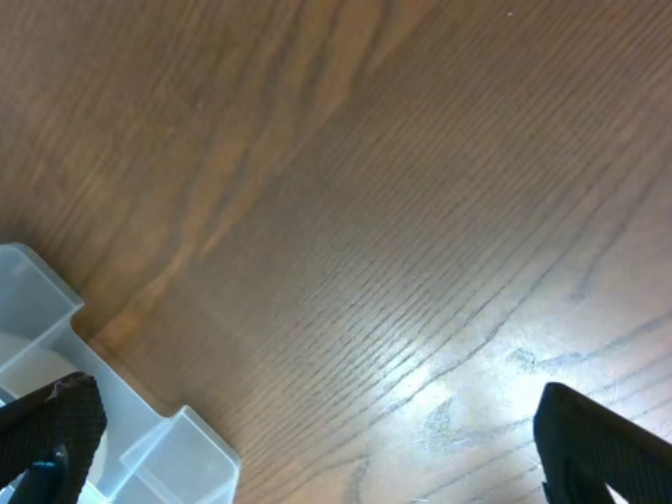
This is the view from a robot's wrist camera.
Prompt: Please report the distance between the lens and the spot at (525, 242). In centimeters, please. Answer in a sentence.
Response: Its depth is about 26.4 centimetres.

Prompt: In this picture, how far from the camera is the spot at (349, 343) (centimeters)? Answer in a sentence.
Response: It's roughly 29.6 centimetres from the lens.

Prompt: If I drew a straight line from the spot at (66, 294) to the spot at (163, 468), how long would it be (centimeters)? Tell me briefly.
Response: Looks like 15.0 centimetres.

